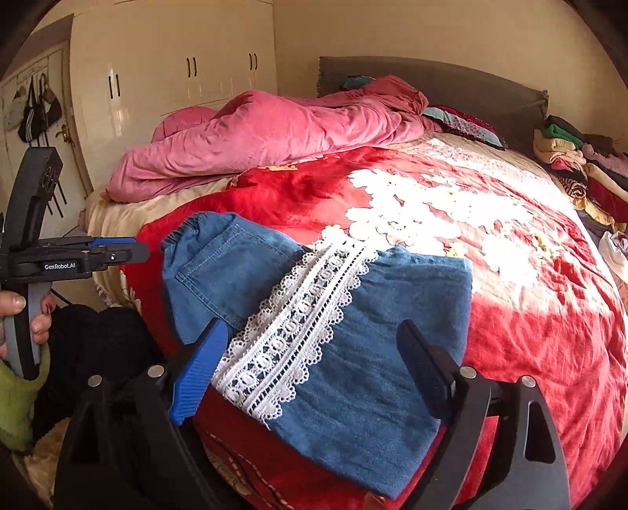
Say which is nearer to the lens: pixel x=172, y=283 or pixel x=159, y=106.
Pixel x=172, y=283.

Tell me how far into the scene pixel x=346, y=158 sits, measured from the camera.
~61.3 cm.

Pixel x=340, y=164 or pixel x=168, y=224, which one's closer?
Pixel x=168, y=224.

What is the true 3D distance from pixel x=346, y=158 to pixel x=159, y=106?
~205.2 cm.

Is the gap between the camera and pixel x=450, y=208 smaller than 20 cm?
No.

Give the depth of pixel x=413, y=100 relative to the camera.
~119.4 cm.

